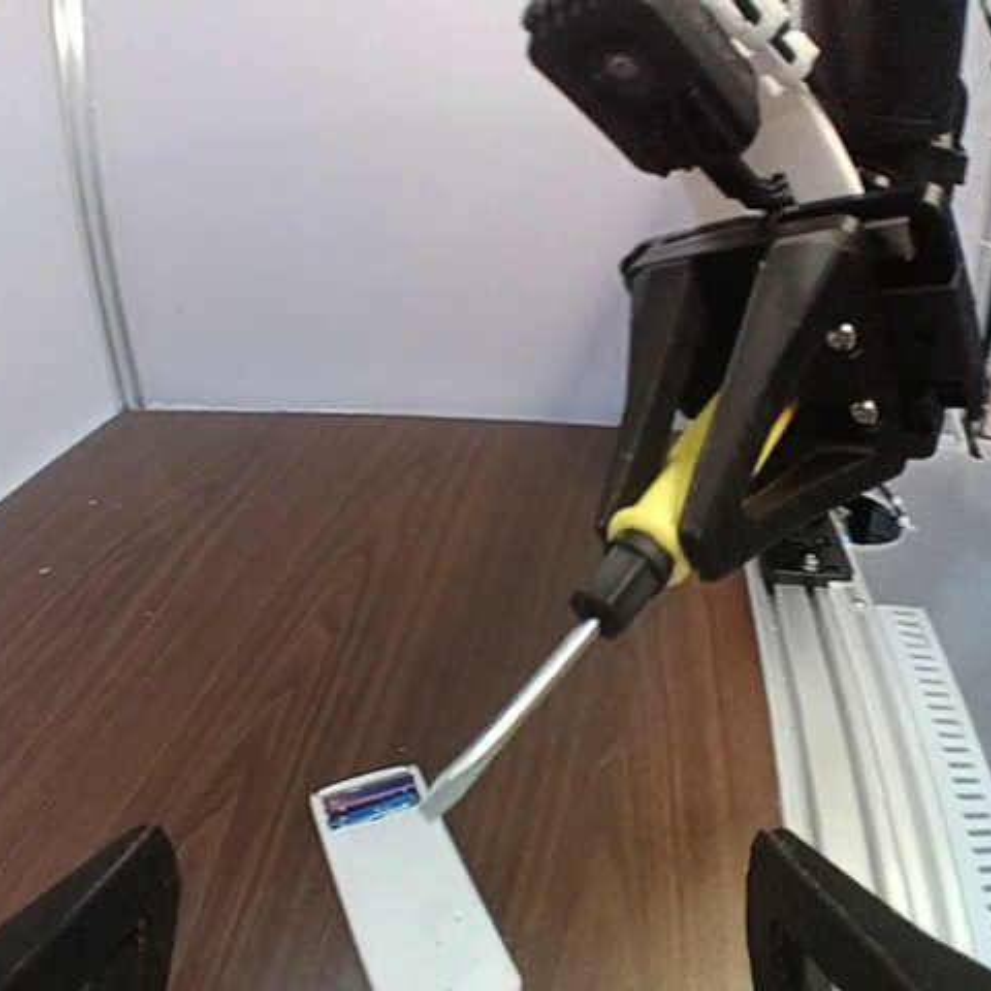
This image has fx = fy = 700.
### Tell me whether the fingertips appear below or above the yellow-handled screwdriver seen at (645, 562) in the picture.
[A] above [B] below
B

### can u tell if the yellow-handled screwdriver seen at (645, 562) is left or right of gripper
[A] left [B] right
B

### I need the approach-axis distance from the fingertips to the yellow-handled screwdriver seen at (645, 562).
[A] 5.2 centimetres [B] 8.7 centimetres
A

